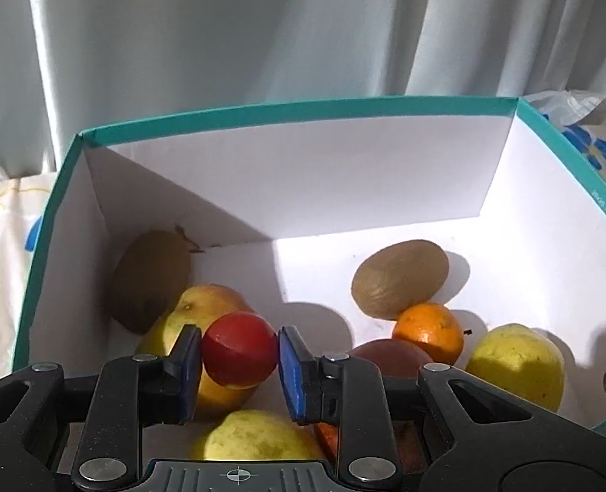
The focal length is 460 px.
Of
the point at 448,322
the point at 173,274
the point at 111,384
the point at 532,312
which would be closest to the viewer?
the point at 111,384

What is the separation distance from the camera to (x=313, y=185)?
0.291m

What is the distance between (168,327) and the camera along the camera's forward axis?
0.195 m

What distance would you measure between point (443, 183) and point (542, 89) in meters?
0.291

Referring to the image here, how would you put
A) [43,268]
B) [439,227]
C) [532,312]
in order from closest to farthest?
1. [43,268]
2. [532,312]
3. [439,227]

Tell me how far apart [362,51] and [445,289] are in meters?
0.233

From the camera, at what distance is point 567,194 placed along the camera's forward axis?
0.245 metres

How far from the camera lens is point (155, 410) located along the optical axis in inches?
3.72

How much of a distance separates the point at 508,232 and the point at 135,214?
0.262 meters

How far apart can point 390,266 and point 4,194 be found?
0.330m

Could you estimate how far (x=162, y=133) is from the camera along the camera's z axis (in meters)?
0.239

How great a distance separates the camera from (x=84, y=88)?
0.316m

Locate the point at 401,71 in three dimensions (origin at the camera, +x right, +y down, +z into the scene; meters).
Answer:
(0.103, -0.172, 0.426)

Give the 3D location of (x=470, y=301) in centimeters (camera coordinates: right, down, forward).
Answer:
(11.4, 3.8, 29.3)

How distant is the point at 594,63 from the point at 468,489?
2.039 ft

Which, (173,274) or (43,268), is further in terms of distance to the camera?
(173,274)

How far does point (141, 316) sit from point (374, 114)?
7.10 inches

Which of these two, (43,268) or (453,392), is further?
(43,268)

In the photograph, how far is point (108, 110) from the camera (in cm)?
34.3

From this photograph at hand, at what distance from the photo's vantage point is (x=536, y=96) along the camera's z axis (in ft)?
1.539

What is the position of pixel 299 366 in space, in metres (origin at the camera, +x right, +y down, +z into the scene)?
(0.000, 0.029, 0.109)

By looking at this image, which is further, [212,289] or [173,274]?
[173,274]

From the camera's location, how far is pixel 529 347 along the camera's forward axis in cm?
20.1
